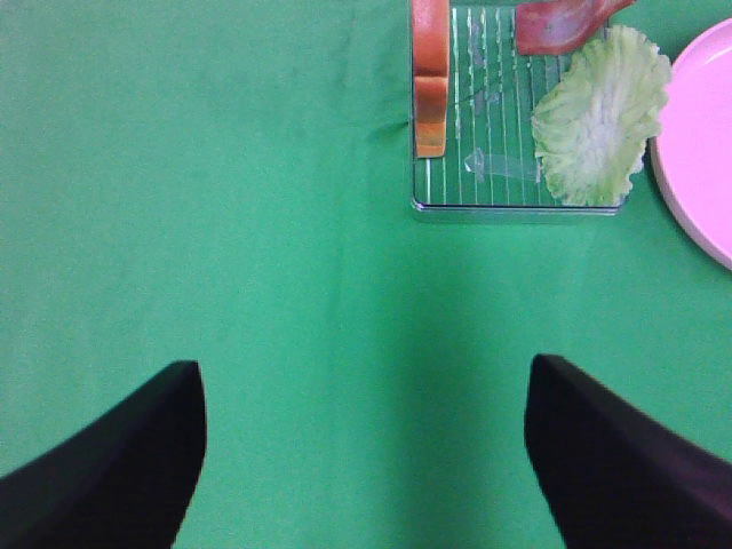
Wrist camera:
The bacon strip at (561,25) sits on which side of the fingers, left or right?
Confirmed: right.
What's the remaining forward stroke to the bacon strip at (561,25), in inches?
Approx. 14.0 in.
